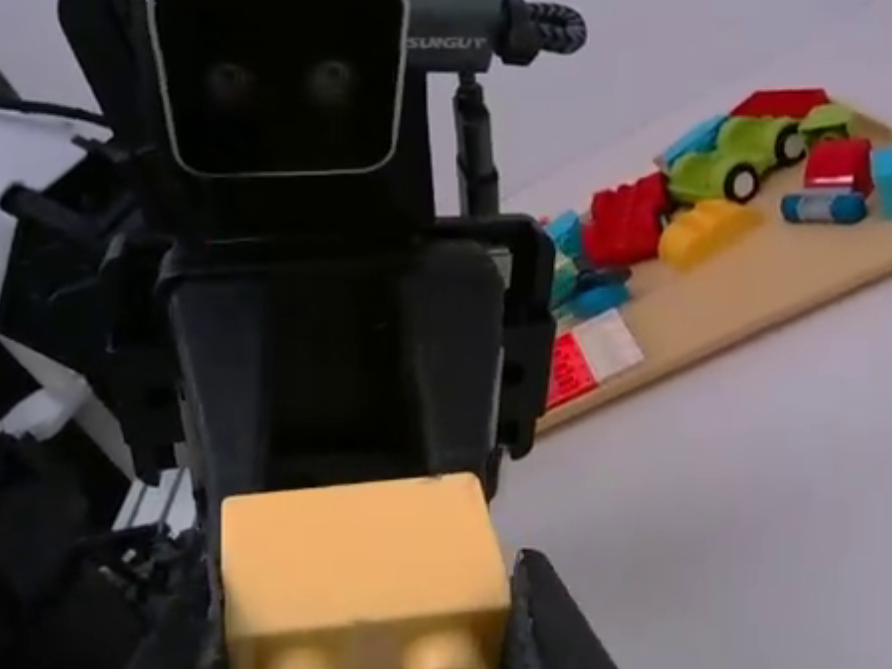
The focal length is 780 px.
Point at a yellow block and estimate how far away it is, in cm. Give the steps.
Pixel: (705, 229)
Edge pixels: (694, 207), (720, 252)
Size in pixels = √((720 − 694)² + (252 − 207)²) = 52 px
Actual size ≈ 3.6 cm
Distance = focal length × actual size ÷ size in pixels = 780 × 3.6 ÷ 52 = 54.0 cm
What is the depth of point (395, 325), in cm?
16.3
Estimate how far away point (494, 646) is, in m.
0.086
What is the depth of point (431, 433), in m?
0.140
